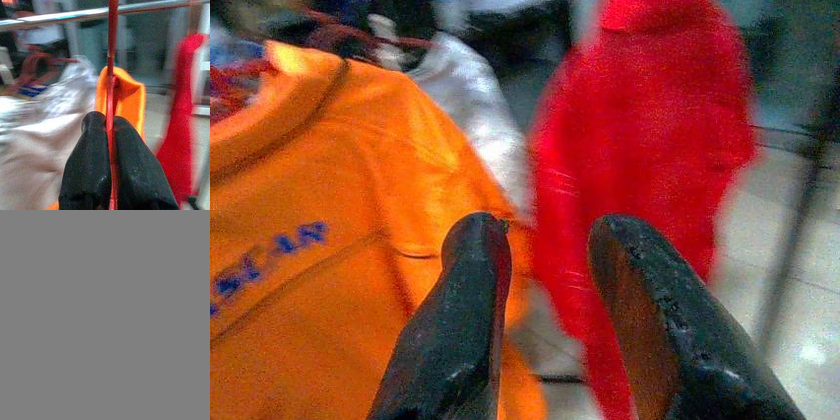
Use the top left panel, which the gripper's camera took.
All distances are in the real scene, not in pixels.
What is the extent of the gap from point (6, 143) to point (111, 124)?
1.044ft

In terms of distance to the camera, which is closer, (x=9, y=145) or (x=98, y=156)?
(x=98, y=156)

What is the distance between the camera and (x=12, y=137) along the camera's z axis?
33.8 cm

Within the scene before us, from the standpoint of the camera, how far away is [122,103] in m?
0.148

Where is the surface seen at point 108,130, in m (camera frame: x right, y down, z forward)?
(0.002, 0.012, 0.084)

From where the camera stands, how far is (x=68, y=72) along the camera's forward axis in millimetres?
487

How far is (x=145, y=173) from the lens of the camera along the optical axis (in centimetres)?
6.1

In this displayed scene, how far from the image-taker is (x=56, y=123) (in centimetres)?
41.5

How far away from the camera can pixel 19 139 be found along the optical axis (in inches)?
13.69

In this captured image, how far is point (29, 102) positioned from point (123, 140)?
0.331m

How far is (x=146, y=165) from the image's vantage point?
0.062m

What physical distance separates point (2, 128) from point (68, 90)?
7.35 inches

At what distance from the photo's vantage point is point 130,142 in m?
0.071

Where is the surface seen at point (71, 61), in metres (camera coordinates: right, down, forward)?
(-0.097, -0.126, 0.510)

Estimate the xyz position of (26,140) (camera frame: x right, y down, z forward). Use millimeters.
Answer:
(-162, 74, 360)

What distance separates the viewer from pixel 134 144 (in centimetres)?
7.0

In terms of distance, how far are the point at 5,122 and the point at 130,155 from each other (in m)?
0.329

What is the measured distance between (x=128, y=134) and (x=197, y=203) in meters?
0.985

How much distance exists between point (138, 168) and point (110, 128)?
2.7 cm

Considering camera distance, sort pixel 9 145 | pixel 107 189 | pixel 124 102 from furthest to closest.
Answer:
pixel 9 145
pixel 124 102
pixel 107 189

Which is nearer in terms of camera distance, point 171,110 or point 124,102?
point 124,102

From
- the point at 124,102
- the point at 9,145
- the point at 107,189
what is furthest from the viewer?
the point at 9,145
